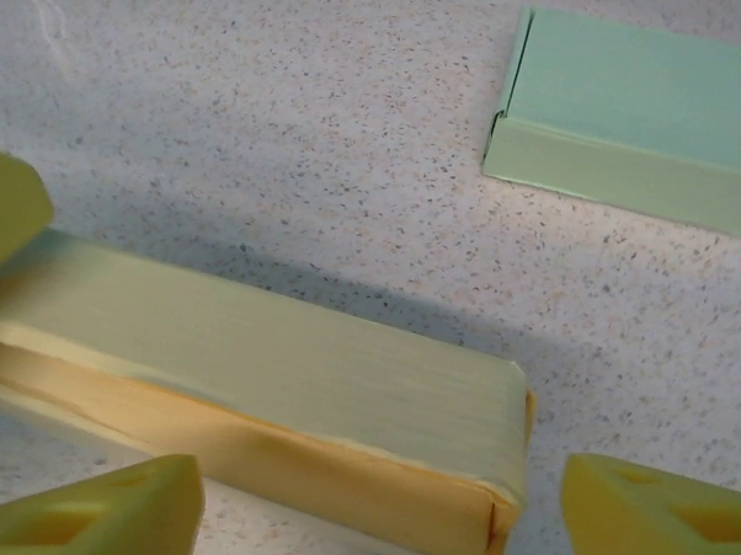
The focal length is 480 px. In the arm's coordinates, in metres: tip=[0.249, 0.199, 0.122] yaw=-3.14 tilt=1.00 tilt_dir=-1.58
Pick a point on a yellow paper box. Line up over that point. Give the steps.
Yellow paper box: at (286, 369)
Spot straight below the gripper: (380, 483)
Error right in the picture ≈ -0.021 m
Error up in the picture ≈ 0.025 m
Picture right, in the arm's axes = (cos(yaw), sin(yaw)) = (cos(-3.14), sin(-3.14)) = (-1.000, -0.002)
Picture up, in the arm's axes = (-sin(yaw), cos(yaw)) = (0.002, -1.000)
Move = error right × picture right + error up × picture up = -0.021 × (-1.000, -0.002) + 0.025 × (0.002, -1.000) = (0.021, -0.025) m
New position = tip + move = (0.249, 0.199) + (0.021, -0.025) = (0.270, 0.174) m
Length of the move = √(0.021² + (-0.025)²) = 0.033 m
Lined up already (within 0.02 m)? 0.033 ≥ 0.02, so no
